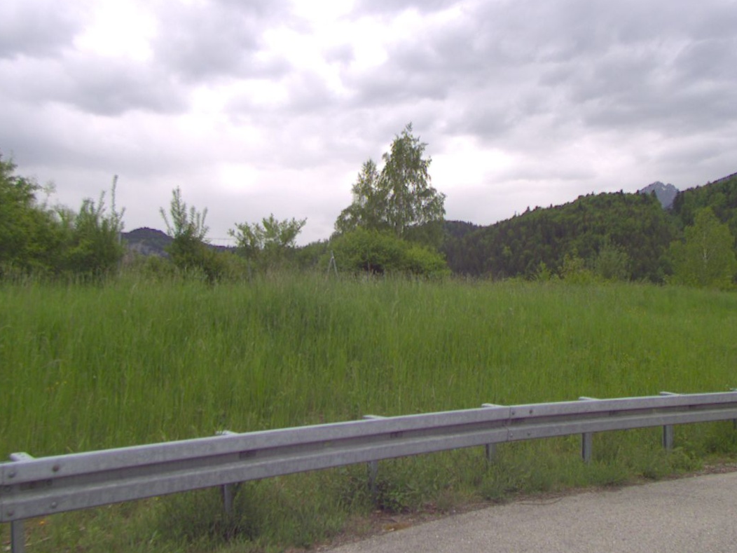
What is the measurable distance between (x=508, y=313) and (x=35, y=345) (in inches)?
347

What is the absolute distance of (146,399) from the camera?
6968 mm

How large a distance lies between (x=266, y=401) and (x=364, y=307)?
407 cm

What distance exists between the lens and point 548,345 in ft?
37.9

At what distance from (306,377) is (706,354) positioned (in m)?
9.39

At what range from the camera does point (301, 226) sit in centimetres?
1879

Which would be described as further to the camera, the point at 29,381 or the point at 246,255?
the point at 246,255

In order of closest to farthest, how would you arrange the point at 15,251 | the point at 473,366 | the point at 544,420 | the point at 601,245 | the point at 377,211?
the point at 544,420
the point at 473,366
the point at 15,251
the point at 601,245
the point at 377,211

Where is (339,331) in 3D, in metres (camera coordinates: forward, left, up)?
(9.82, 0.42, -0.75)

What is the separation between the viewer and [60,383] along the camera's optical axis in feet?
21.0

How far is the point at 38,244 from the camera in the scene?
1352 cm

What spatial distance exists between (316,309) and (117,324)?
302 centimetres

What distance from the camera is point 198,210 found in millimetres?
16238

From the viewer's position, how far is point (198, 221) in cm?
1639

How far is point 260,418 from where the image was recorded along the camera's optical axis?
292 inches

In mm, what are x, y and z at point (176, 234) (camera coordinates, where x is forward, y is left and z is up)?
(16080, 4480, 943)

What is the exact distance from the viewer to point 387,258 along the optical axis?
2384 centimetres

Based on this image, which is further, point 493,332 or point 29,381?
point 493,332

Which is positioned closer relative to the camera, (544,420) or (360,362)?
(544,420)

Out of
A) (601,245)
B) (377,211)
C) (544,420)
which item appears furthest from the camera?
(377,211)

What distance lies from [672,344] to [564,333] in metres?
2.40

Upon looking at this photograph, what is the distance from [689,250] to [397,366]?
192 feet

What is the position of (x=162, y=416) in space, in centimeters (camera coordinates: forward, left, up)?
(683, 207, -135)
